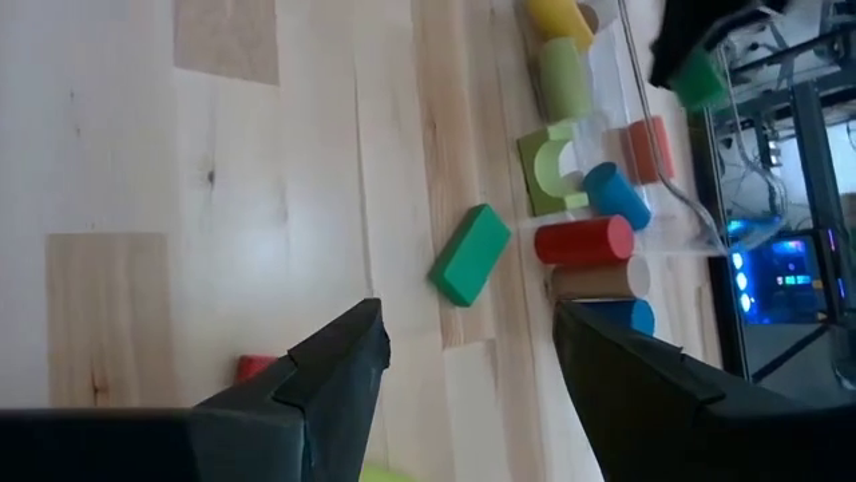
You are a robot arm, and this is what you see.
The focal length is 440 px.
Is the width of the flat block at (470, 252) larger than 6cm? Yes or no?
no
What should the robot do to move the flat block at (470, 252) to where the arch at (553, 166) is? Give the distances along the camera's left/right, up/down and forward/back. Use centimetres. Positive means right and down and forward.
(6.7, -6.2, 6.3)
